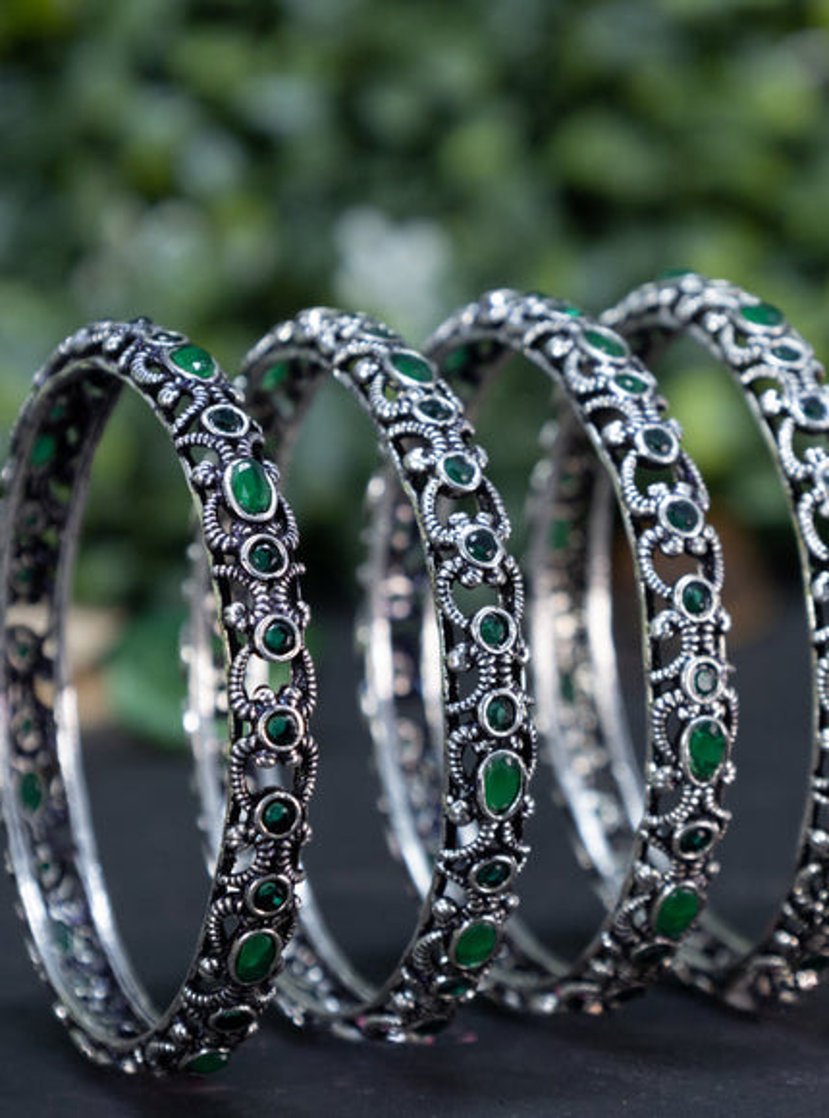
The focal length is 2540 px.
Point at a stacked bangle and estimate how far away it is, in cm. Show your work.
Position in the image: (463, 662)
Endpoints: (382, 326), (446, 1020)
Size in the image = sqrt((446 - 382)**2 + (1020 - 326)**2) = 697 px
Physical size ~ 6.6 cm
Depth = focal length * physical size / size in the image = 2540 * 6.6 / 697 = 24.1 cm
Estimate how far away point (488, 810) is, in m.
0.237
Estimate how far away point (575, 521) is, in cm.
31.5
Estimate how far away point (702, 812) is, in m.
0.243
